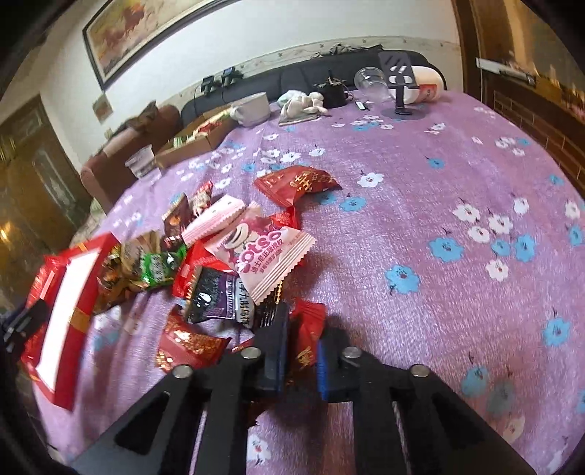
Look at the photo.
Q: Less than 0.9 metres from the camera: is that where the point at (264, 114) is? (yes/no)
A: Yes
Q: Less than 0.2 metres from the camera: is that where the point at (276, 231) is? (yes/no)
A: Yes
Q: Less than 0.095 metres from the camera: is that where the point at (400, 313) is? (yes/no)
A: No
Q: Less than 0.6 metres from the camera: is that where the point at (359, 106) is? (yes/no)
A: Yes
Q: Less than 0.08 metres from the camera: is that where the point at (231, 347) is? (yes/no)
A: No
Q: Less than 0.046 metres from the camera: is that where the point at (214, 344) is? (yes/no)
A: No
